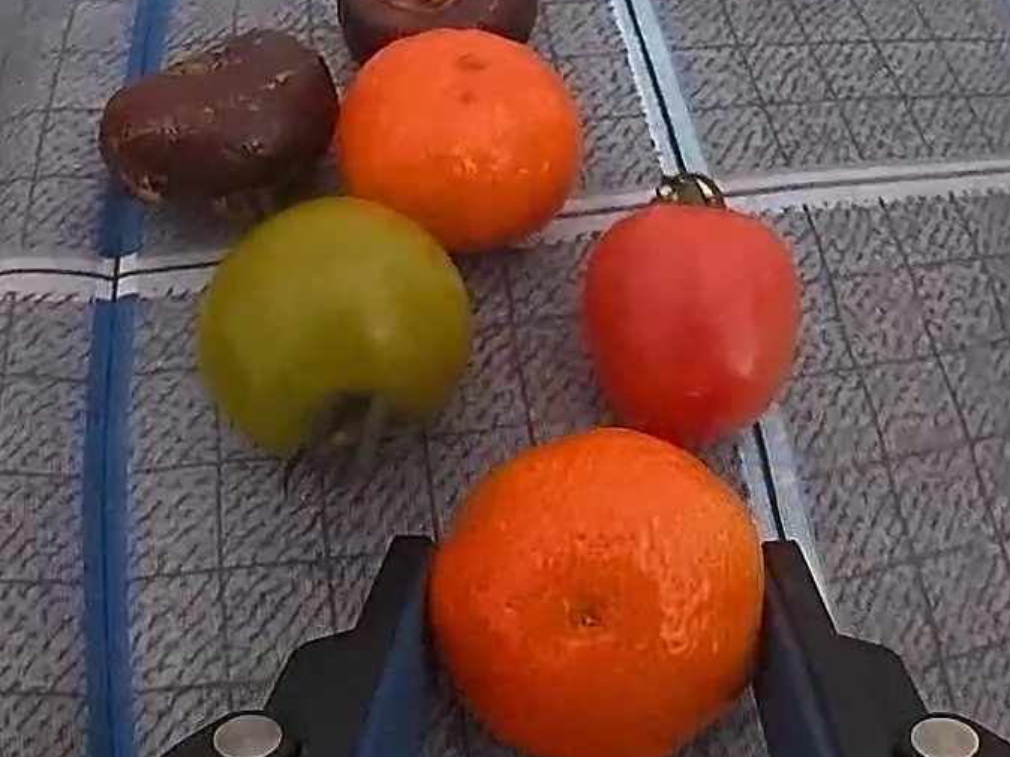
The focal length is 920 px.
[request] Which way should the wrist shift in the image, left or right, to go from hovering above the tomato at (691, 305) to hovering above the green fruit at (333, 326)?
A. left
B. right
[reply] A
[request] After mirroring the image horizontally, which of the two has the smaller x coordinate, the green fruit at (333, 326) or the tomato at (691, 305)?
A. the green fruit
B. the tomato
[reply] B
